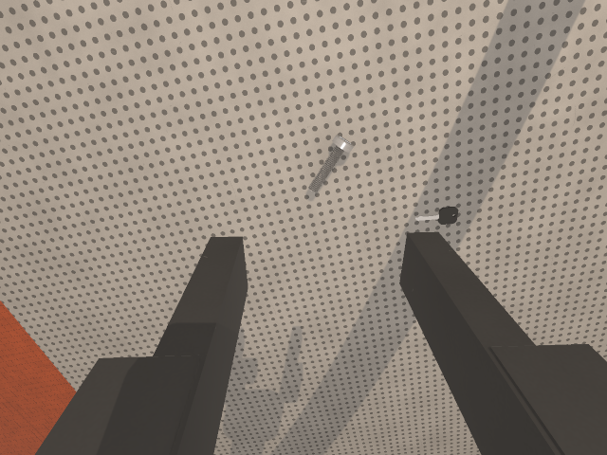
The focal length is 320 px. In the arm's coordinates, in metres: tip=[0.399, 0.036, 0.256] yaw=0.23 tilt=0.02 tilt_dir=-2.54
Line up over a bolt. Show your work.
Bolt: at (330, 162)
Going straight down, the gripper lands at: (310, 132)
Error right in the image ≈ 0.022 m
Error up in the image ≈ -0.029 m
Image right, in the arm's axes = (cos(yaw), sin(yaw)) = (cos(0.23), sin(0.23)) = (0.974, 0.228)
Image up, in the arm's axes = (-sin(yaw), cos(yaw)) = (-0.228, 0.974)
Move = error right × image right + error up × image up = 0.022 × (0.974, 0.228) + (-0.029) × (-0.228, 0.974) = (0.028, -0.023) m
New position = tip + move = (0.399, 0.036) + (0.028, -0.023) = (0.427, 0.013) m
Distance to move = √(0.028² + (-0.023)²) = 0.036 m
Lined up before the move (within 0.02 m)? 0.036 ≥ 0.02, so no
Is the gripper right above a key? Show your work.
Key: at (442, 215)
Going straight down, the gripper lands at: (310, 132)
Error right in the image ≈ 0.161 m
Error up in the image ≈ -0.099 m
Image right, in the arm's axes = (cos(yaw), sin(yaw)) = (cos(0.23), sin(0.23)) = (0.974, 0.228)
Image up, in the arm's axes = (-sin(yaw), cos(yaw)) = (-0.228, 0.974)
Move = error right × image right + error up × image up = 0.161 × (0.974, 0.228) + (-0.099) × (-0.228, 0.974) = (0.179, -0.060) m
New position = tip + move = (0.399, 0.036) + (0.179, -0.060) = (0.578, -0.024) m
Distance to move = √(0.179² + (-0.060)²) = 0.189 m
Lined up (within 0.02 m)? 0.189 ≥ 0.02, so no
